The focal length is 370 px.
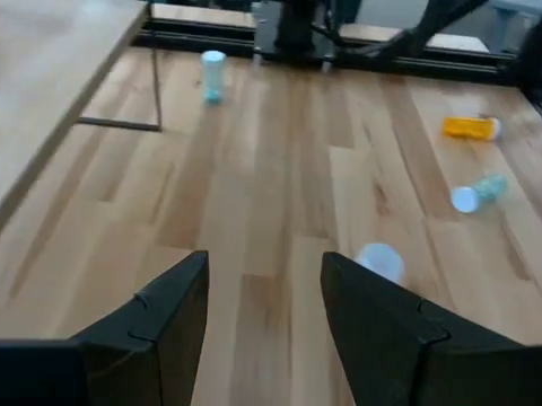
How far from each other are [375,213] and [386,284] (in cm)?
31.3

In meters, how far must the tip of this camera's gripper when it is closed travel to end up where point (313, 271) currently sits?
0.226

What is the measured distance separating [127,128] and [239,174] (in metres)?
0.156

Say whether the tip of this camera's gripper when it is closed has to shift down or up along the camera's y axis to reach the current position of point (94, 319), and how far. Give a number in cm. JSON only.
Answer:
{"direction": "down", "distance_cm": 7.1}

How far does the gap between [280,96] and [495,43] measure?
42.3 cm

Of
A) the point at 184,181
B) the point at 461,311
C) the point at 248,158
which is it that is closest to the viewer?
the point at 461,311

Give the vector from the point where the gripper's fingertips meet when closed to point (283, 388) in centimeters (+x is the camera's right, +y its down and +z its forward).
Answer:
(0.9, 11.2, 14.9)

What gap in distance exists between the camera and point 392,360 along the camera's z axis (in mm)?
70

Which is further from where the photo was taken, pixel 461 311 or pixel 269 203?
pixel 269 203

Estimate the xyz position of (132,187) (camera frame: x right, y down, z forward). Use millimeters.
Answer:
(-144, -16, 368)

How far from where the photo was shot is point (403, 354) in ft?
0.220

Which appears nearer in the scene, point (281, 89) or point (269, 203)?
point (269, 203)

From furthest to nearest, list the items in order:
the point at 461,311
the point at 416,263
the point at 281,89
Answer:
the point at 281,89
the point at 416,263
the point at 461,311

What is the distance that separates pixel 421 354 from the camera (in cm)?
6.2

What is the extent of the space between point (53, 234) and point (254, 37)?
17.41 inches

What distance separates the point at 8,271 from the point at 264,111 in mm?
344

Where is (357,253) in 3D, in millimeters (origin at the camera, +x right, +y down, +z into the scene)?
(80, 47, 350)

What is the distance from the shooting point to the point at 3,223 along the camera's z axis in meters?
0.158

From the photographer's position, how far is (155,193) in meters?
0.366

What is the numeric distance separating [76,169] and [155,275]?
0.535 ft

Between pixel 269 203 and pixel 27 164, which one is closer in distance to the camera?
pixel 27 164

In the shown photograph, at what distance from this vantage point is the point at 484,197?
40.6 centimetres

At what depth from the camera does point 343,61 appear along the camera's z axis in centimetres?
59.0

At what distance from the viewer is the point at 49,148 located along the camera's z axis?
0.189 m

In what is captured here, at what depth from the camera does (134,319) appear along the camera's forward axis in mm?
63

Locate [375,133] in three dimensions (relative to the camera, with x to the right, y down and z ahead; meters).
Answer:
(0.133, -0.089, 0.485)

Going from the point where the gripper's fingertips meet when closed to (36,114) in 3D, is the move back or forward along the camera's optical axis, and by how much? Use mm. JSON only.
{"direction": "forward", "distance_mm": 90}
